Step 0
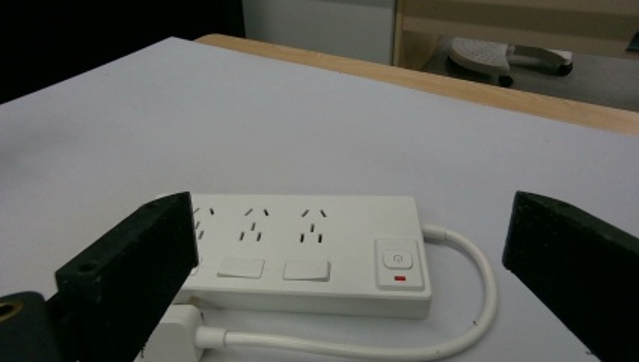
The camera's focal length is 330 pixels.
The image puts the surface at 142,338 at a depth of 69 mm.
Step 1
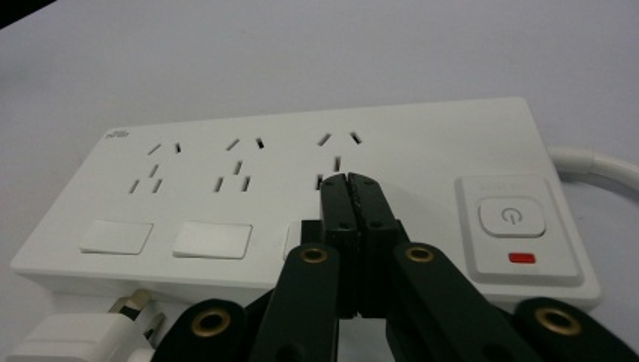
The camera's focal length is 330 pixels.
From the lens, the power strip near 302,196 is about 126 mm away.
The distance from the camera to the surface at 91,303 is 144 mm.
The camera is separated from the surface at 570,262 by 91 mm.
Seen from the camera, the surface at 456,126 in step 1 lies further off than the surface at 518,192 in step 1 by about 25 mm.
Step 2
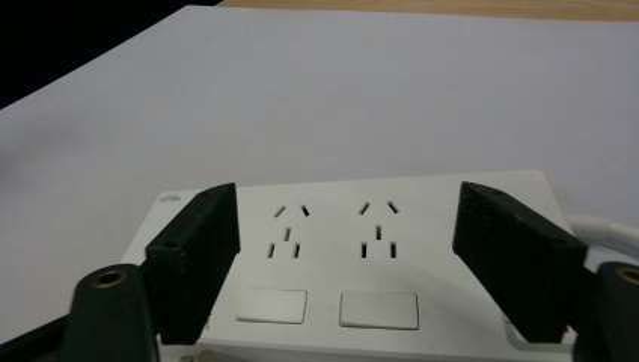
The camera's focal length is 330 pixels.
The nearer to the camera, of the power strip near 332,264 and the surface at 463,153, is the power strip near 332,264.
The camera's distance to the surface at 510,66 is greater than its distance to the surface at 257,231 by 84 mm.
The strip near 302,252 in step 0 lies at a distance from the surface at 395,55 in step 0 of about 1451 mm.
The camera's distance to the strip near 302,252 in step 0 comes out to 220 mm.
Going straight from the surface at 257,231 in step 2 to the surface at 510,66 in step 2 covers 227 mm.
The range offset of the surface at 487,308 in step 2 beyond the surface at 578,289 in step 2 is 51 mm.
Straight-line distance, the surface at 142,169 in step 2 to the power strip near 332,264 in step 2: 200 mm.
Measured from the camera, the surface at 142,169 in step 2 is 267 mm away.
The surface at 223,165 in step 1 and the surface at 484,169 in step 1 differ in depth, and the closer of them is the surface at 484,169 in step 1.
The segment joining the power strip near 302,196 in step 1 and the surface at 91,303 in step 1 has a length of 107 mm.
